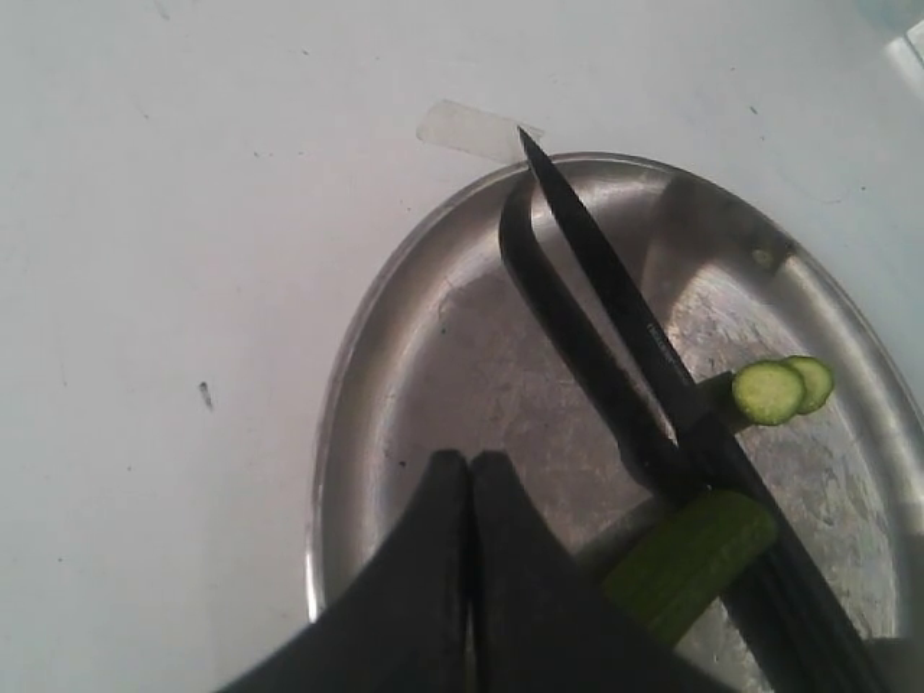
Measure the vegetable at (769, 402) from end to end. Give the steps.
Actual size ≈ 2.2 cm
Edges: (769, 361), (769, 425)
Size in the image = 425 - 361 = 64 px
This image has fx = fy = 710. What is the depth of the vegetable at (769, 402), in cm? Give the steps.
Depth = focal length · actual size / size in the image = 710 · 2.2 / 64 = 24.4 cm
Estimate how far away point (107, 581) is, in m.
0.160
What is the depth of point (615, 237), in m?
0.264
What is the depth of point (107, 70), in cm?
20.8
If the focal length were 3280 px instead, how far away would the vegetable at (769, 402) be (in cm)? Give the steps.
Depth = focal length · actual size / size in the image = 3280 · 2.2 / 64 = 112.8 cm
